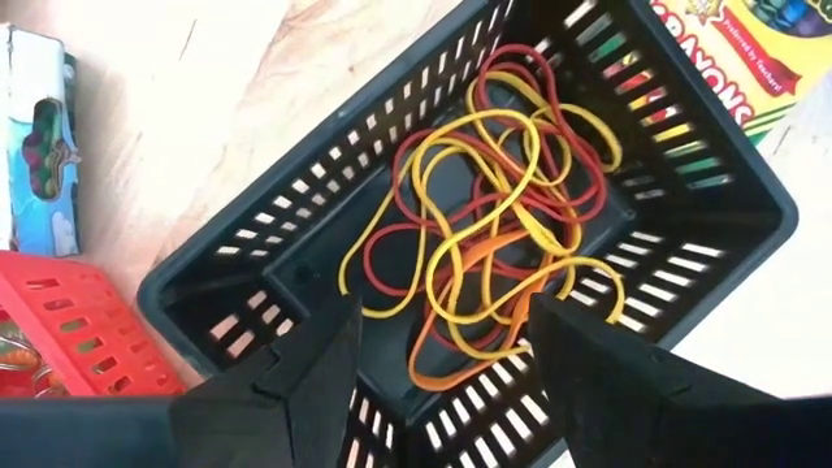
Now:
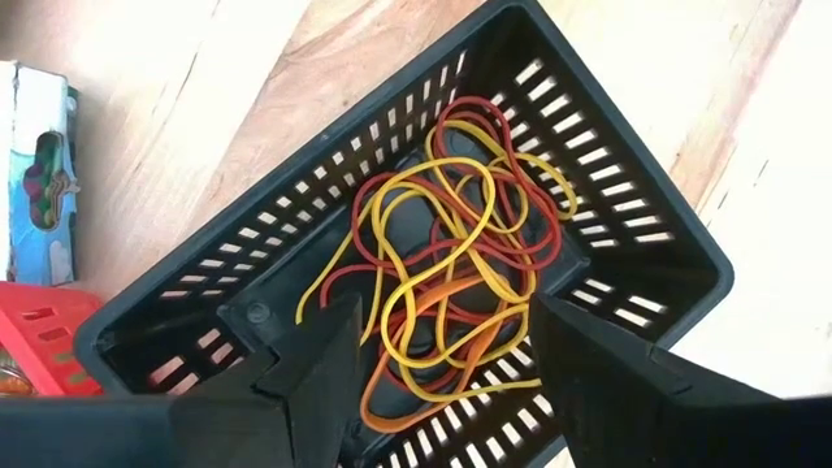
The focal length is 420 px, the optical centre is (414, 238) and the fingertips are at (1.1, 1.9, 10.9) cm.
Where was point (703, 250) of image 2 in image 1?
[766, 190]
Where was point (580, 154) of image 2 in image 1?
[631, 98]
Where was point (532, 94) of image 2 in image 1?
[581, 37]
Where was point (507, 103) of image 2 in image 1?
[552, 49]
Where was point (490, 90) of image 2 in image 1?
[535, 36]
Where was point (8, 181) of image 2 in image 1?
[6, 149]
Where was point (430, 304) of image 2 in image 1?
[476, 260]
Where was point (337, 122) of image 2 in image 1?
[366, 88]
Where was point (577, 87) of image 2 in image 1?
[635, 24]
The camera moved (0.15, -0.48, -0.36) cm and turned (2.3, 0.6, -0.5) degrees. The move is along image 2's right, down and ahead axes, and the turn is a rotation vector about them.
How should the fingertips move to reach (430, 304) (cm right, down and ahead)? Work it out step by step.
Match in image 1: (476, 260)
Lens distortion: too large to triangulate
Depth ~ 16.6 cm
Right of the camera = (x - centre x) * depth / focal length = (430 - 414) * 16.6 / 420 = 0.6 cm
Down from the camera = (y - centre y) * depth / focal length = (304 - 238) * 16.6 / 420 = 2.6 cm
Offset = (right, down, depth) - fingertips = (0.6, 2.6, 16.6) - (1.1, 1.9, 10.9) = (-0.5, 0.7, 5.7) cm
Would the fingertips close on that exact spot? no
